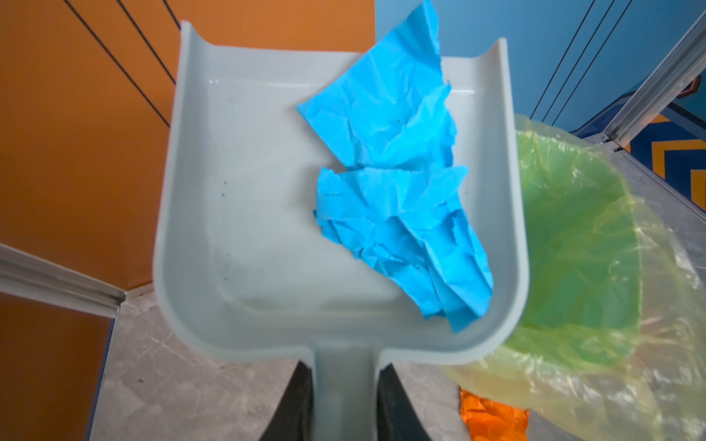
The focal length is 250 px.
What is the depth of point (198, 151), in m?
0.10
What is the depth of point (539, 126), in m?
0.26
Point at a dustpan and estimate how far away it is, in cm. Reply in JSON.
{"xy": [266, 293], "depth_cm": 10.0}
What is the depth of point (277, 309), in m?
0.10
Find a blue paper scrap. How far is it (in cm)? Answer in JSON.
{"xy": [388, 207], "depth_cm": 8.9}
